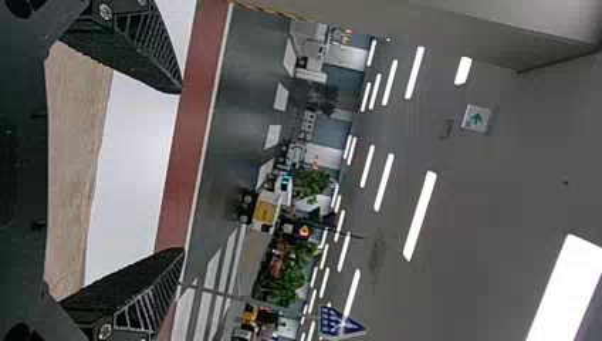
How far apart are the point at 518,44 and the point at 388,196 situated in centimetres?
412.7

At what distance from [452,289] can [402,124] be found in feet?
12.833

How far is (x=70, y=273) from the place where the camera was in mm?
416

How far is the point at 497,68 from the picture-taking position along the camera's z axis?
3110mm

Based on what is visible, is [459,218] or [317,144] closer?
[459,218]

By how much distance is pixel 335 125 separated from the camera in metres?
12.842

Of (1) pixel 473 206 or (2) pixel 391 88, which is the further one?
(2) pixel 391 88

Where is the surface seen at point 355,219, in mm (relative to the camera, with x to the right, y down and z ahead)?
(1415, 1422, 8722)

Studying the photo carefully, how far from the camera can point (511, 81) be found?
2.813 m

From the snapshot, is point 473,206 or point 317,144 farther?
point 317,144

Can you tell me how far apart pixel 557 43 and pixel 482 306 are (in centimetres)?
204.1

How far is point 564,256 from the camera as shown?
1826mm

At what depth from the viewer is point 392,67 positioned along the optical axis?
8.801 metres

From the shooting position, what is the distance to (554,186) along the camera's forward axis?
2.058 metres

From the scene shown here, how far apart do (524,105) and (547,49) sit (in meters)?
0.549

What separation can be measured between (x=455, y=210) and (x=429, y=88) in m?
2.597

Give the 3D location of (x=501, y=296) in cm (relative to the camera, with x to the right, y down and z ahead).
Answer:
(150.3, 97.3, 233.8)

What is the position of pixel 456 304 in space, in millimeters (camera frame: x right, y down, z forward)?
(1431, 1286, 2900)

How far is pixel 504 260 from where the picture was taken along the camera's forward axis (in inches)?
93.69

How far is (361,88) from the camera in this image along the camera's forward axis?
496.97 inches

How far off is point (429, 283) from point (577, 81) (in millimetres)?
2431

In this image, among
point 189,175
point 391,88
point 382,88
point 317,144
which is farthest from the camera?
point 317,144

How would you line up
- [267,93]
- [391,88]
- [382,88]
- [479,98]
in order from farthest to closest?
[382,88] → [391,88] → [267,93] → [479,98]
